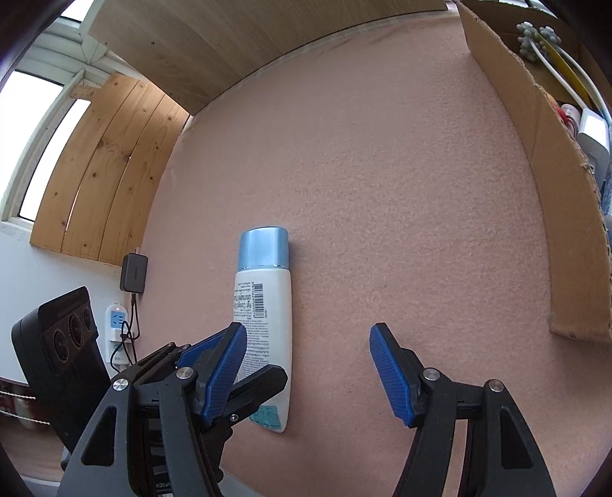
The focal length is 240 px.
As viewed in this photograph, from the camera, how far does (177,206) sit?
1.036 feet

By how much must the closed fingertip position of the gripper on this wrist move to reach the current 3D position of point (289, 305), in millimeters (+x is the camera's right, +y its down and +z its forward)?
(-13, -11, 22)

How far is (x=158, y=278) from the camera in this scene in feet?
0.995

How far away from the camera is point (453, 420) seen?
0.160ft

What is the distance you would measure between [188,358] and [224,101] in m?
0.419

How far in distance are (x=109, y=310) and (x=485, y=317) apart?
555mm

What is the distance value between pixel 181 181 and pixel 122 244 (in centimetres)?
18.3

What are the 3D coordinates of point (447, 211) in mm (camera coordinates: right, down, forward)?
(82, -31, 118)

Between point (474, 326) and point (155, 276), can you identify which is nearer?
point (474, 326)

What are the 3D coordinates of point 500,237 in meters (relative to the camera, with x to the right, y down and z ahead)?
(0.107, -0.015, 0.097)

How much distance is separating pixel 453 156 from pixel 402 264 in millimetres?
81

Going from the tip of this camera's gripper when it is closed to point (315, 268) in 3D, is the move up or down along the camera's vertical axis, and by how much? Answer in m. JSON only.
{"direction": "up", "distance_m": 0.034}

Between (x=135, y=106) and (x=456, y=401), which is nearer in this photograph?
(x=456, y=401)

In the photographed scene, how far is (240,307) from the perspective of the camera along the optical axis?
0.496ft

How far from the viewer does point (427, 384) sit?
0.067 meters

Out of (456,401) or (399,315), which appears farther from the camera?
(399,315)

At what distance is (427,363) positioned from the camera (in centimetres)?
10.8

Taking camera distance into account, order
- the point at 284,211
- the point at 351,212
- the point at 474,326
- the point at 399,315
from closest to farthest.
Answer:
the point at 474,326 → the point at 399,315 → the point at 351,212 → the point at 284,211

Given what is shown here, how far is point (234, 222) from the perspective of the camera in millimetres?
220

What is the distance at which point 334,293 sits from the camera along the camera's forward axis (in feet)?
0.487

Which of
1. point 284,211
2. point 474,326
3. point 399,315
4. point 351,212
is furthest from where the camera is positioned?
point 284,211

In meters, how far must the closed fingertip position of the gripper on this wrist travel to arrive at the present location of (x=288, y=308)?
0.025

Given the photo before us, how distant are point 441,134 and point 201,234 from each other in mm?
255

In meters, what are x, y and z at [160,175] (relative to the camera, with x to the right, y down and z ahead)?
(-0.313, -0.192, 0.408)

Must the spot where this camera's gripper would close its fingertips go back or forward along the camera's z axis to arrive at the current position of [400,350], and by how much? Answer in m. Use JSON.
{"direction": "back", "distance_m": 0.041}

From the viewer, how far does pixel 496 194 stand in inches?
3.98

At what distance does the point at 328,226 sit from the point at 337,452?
0.515 ft
